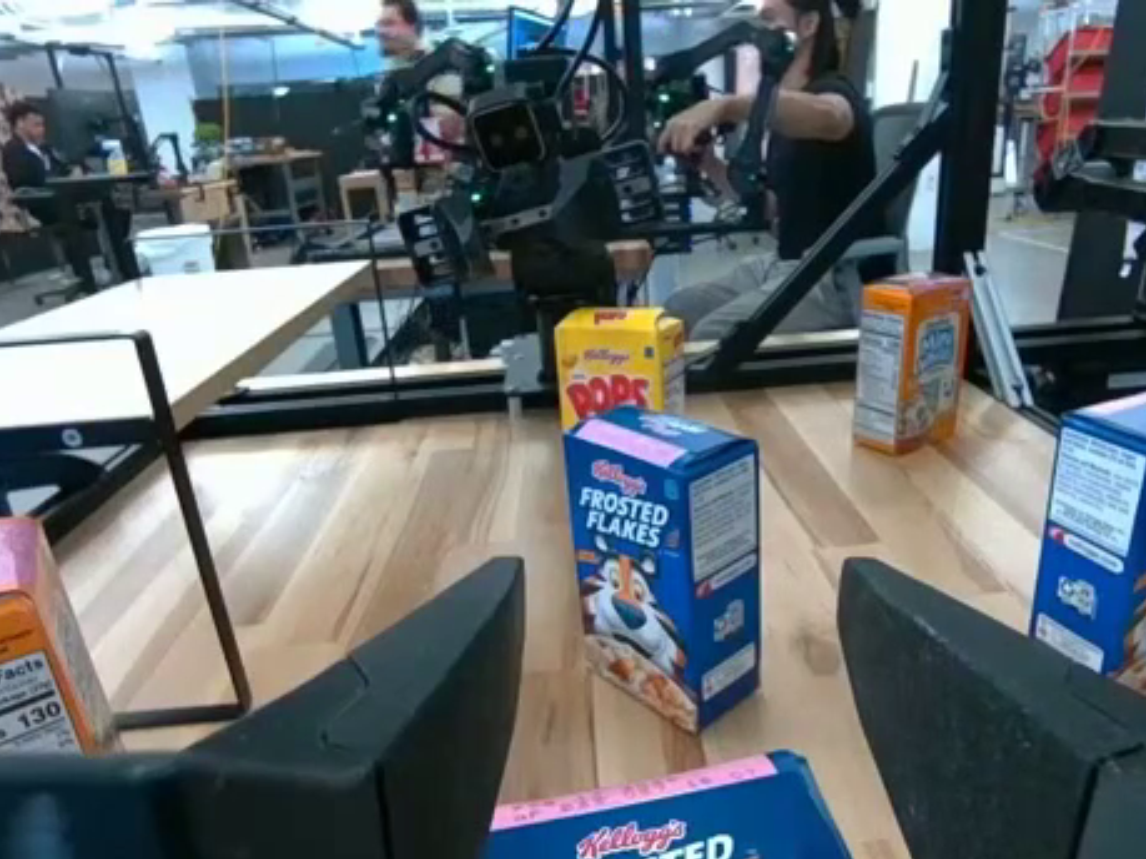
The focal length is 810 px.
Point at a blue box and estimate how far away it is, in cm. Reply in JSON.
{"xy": [722, 832], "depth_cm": 13.7}
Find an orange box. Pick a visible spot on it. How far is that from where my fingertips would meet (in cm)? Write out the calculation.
Where the fingertips would meet: pixel (695, 597), depth: about 11.0 cm
Orange box: pixel (917, 303), depth: about 55.3 cm
Ahead = object depth - fingertip depth = 55.3 - 11.0 = 44.3 cm
Right of the fingertips: about 19.4 cm
Down from the fingertips: about -12.4 cm
Distance = sqrt(ahead^2 + right^2 + down^2) = sqrt(44.3^2 + 19.4^2 + (-12.4)^2) = 49.9 cm
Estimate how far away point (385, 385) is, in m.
0.789
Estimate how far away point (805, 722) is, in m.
0.345
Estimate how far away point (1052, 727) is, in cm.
6.2
